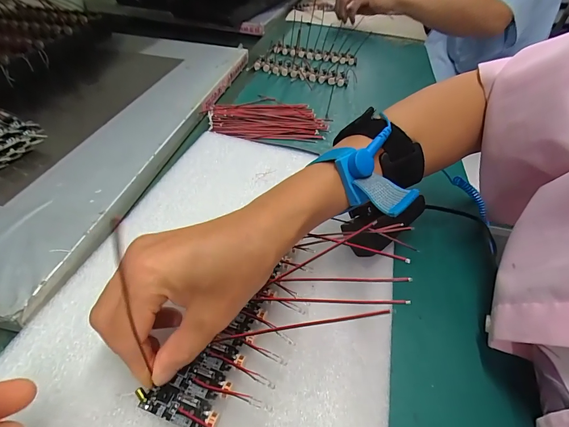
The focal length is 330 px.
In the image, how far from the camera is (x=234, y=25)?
70.8 centimetres

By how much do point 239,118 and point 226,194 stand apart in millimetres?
151

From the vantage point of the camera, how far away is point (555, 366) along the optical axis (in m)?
0.181

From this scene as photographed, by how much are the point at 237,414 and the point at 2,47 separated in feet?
1.636

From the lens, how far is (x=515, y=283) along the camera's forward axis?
0.207 m

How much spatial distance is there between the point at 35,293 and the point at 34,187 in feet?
0.390

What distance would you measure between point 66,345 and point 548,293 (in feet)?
0.914

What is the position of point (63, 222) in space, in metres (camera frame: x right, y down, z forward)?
(-0.169, 0.007, 0.252)

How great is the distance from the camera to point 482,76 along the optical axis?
0.234m

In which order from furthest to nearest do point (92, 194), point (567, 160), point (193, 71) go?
point (193, 71) > point (92, 194) > point (567, 160)

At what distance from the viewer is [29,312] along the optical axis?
202mm

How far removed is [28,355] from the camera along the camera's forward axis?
18.8cm

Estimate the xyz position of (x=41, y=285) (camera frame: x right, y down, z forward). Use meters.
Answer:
(-0.156, 0.046, 0.211)

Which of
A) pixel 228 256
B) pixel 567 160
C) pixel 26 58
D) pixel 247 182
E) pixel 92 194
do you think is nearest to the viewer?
pixel 228 256

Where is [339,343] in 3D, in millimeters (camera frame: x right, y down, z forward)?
(35, 82, 208)

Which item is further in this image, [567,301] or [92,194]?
[92,194]

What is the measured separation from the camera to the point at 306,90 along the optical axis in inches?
20.06

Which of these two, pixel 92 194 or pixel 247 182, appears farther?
pixel 247 182

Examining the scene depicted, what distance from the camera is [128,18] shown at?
0.787 meters

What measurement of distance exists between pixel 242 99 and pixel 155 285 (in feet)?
1.260

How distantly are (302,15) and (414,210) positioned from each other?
33.05 inches

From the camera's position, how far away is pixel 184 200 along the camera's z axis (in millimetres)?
295
